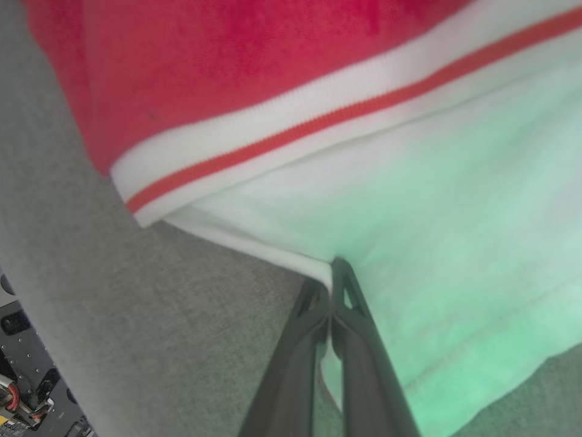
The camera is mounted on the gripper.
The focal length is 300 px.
Q: Is the gap between the camera and the spot at (109,291) smaller than 6 cm? Yes or no?
A: no
Q: Please report the distance between the lens and the spot at (54,109).
A: about 10 cm
Q: I'd like the distance from the camera to the spot at (71,298).
A: about 10 cm
